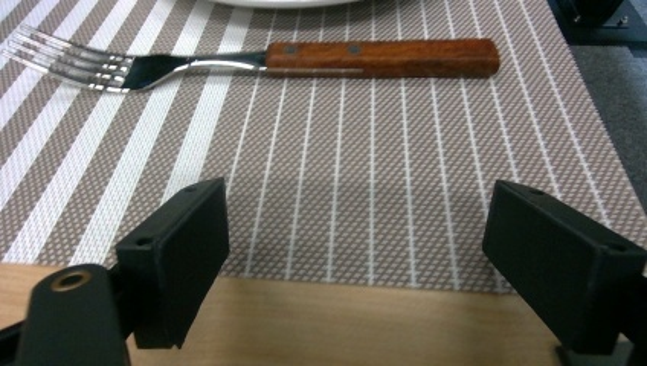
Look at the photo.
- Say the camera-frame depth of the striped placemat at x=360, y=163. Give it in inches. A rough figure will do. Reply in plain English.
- Seen from the camera, the striped placemat at x=360, y=163 lies at a depth of 5 inches.
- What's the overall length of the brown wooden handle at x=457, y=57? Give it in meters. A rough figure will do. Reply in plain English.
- Based on the photo, the length of the brown wooden handle at x=457, y=57 is estimated at 0.10 meters.
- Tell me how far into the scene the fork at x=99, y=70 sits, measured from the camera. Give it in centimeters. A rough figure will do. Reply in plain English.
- The z-distance from the camera to the fork at x=99, y=70 is 15 centimeters.
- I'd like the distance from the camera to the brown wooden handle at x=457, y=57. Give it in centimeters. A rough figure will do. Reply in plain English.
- The range from the camera to the brown wooden handle at x=457, y=57 is 14 centimeters.
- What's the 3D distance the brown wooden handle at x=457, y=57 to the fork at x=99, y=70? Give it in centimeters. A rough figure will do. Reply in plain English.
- The actual distance between the brown wooden handle at x=457, y=57 and the fork at x=99, y=70 is close to 16 centimeters.
